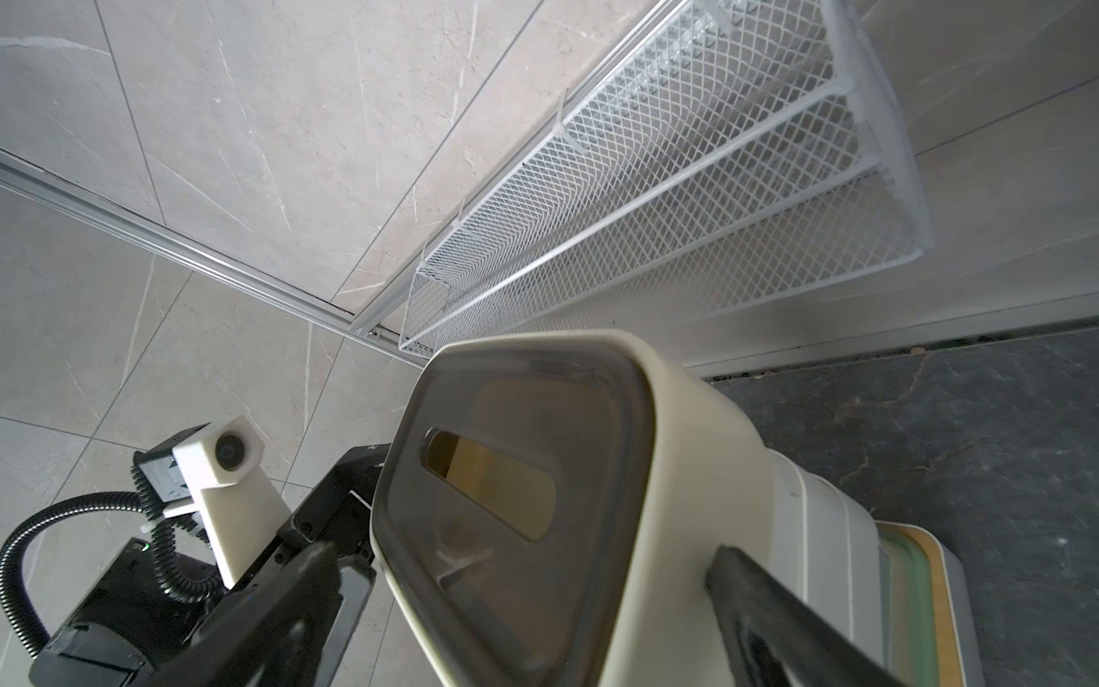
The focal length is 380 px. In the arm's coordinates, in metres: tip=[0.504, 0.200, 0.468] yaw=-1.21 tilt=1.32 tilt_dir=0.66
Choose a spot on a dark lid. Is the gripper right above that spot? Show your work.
Dark lid: at (482, 588)
Where the gripper would land: (575, 574)
Offset right in the picture ≈ -0.044 m
Offset up in the picture ≈ 0.004 m
Picture right, in the arm's axes = (cos(yaw), sin(yaw)) = (cos(-1.21), sin(-1.21)) = (0.353, -0.936)
Picture up, in the arm's axes = (-sin(yaw), cos(yaw)) = (0.936, 0.353)
Move = offset right × picture right + offset up × picture up = -0.044 × (0.353, -0.936) + 0.004 × (0.936, 0.353) = (-0.012, 0.043) m
Goal = tip + move = (0.504, 0.200) + (-0.012, 0.043) = (0.492, 0.243) m
Distance to move = √((-0.012)² + 0.043²) = 0.045 m
Lined up (within 0.02 m)? 0.045 ≥ 0.02, so no
